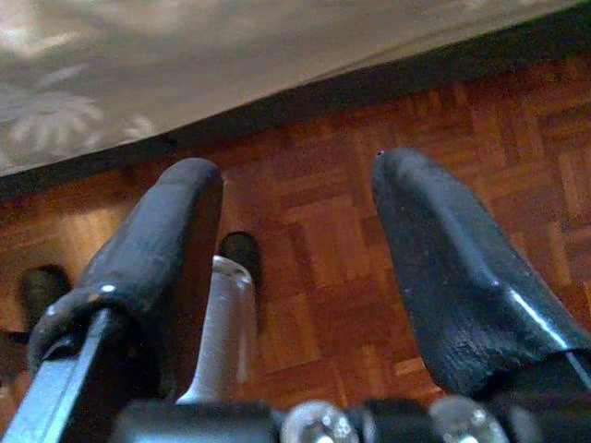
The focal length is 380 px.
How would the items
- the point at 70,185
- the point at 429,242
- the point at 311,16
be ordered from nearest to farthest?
the point at 429,242
the point at 311,16
the point at 70,185

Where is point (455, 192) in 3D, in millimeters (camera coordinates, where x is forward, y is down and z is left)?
(69, -4, -31)

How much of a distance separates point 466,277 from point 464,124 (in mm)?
722

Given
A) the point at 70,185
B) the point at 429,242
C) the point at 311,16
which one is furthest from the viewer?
the point at 70,185

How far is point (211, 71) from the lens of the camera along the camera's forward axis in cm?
33.8

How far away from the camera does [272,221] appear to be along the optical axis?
67.5cm

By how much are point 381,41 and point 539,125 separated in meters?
0.492

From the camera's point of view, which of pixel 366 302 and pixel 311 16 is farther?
pixel 366 302

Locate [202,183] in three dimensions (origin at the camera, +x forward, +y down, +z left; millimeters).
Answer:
(78, -7, 19)

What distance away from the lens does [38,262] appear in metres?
0.643

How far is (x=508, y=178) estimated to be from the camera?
0.706 metres

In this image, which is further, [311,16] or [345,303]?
[345,303]

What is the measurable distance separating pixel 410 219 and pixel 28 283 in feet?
2.386

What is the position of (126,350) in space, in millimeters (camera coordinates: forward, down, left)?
(61, 22, 27)

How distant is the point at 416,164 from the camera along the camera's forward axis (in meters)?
0.079

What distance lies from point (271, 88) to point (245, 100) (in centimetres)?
3.4

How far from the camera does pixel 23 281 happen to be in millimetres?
626

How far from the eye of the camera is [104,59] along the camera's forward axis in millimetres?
285

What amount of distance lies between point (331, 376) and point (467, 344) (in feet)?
2.275

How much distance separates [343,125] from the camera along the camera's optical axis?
2.194 feet

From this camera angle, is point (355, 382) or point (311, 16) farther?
point (355, 382)

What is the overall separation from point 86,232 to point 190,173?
65.7 centimetres

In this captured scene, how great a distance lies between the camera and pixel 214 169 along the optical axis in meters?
0.089
